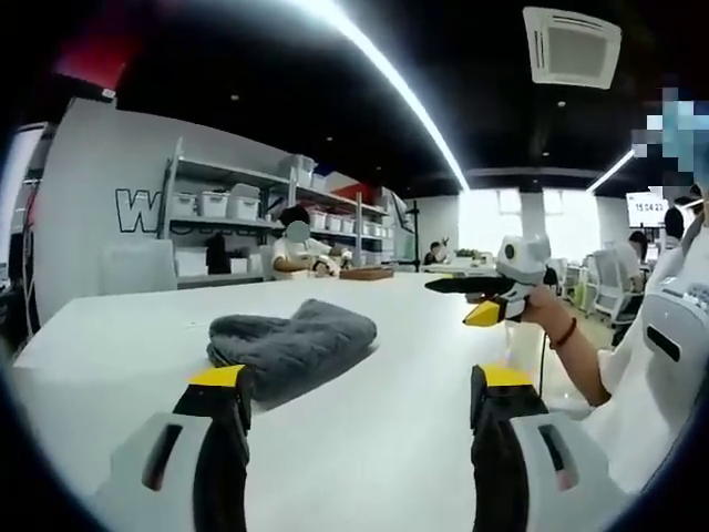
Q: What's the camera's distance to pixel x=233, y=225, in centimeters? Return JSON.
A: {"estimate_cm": 221}
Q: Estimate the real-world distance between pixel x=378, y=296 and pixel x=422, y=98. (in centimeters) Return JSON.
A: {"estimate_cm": 258}
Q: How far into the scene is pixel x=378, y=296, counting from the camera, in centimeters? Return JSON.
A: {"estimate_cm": 87}
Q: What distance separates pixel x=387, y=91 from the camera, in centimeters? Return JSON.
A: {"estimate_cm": 208}
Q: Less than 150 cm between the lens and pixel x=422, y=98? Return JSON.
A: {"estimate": false}
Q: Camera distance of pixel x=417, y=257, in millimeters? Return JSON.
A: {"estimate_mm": 2325}
